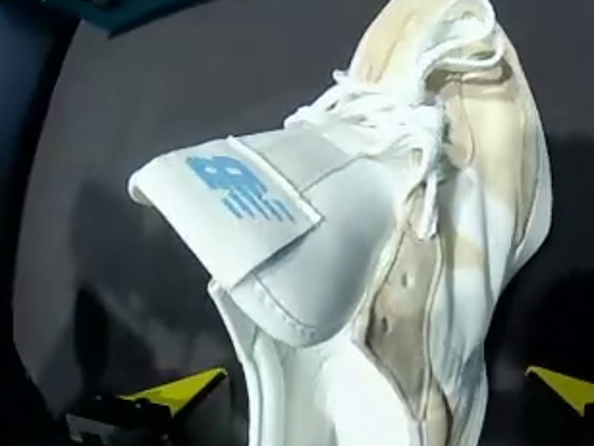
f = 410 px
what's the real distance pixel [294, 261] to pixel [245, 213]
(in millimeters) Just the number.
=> 15
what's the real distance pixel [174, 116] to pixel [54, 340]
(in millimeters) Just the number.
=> 411
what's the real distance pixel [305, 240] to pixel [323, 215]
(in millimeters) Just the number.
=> 8
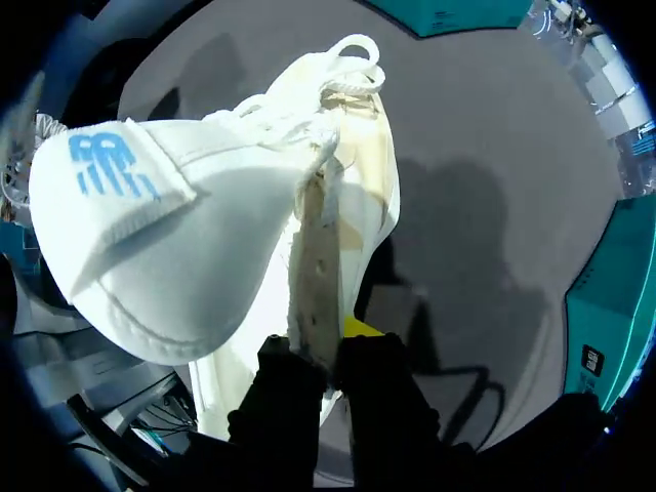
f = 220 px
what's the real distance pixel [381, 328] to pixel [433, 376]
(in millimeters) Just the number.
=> 95
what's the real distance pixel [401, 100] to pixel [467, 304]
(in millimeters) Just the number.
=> 229
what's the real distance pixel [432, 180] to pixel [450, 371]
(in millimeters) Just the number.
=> 214
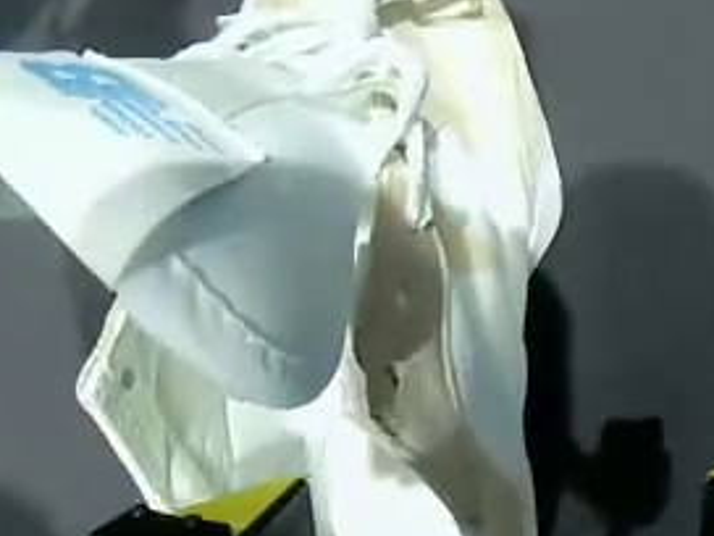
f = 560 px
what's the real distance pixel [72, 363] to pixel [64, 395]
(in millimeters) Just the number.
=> 18
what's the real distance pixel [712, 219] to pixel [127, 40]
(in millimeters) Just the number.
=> 288
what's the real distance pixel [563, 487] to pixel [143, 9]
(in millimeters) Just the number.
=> 300
